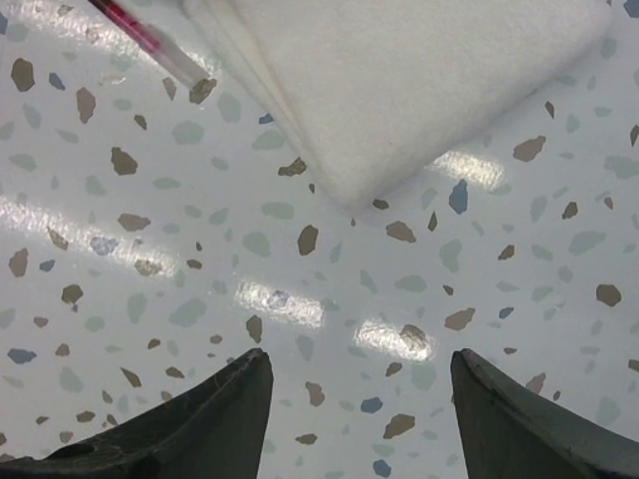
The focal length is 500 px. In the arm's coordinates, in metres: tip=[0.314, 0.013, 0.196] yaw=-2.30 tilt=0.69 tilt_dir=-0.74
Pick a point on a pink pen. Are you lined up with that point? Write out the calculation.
Pink pen: at (141, 37)
Where the gripper would land, going straight down: (360, 270)
Gap right in the image ≈ -0.131 m
Gap up in the image ≈ 0.144 m
Image right, in the arm's axes = (cos(yaw), sin(yaw)) = (cos(-2.30), sin(-2.30)) = (-0.666, -0.746)
Image up, in the arm's axes = (-sin(yaw), cos(yaw)) = (0.746, -0.666)
Move = gap right × image right + gap up × image up = -0.131 × (-0.666, -0.746) + 0.144 × (0.746, -0.666) = (0.195, 0.002) m
Goal = tip + move = (0.314, 0.013) + (0.195, 0.002) = (0.509, 0.015) m
Distance to move = √(0.195² + 0.002²) = 0.195 m
Lined up (within 0.02 m)? 0.195 ≥ 0.02, so no
